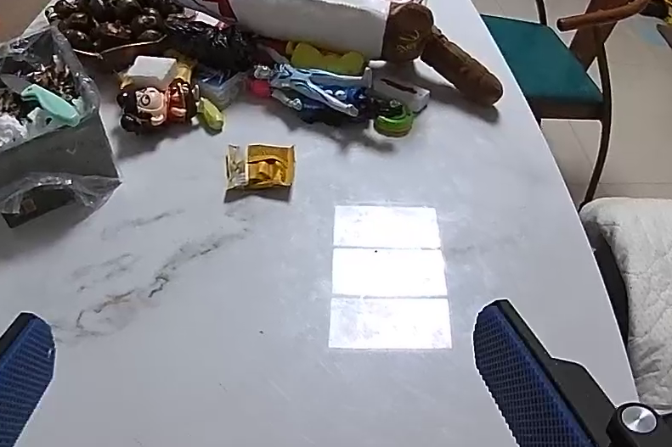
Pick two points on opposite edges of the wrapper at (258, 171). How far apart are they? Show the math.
True size ≈ 7.0 cm
Opposite edges: (225, 171), (295, 171)
Size in the image = 295 - 225 = 70 px
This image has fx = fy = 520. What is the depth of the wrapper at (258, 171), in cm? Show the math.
Distance from the camera = focal length * true size / size in the image = 520 * 7.0 / 70 = 52.0 cm
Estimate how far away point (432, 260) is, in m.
0.442
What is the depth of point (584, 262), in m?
0.421
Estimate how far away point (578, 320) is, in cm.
37.8
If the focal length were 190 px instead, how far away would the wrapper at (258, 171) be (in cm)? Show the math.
Distance from the camera = focal length * true size / size in the image = 190 * 7.0 / 70 = 19.0 cm
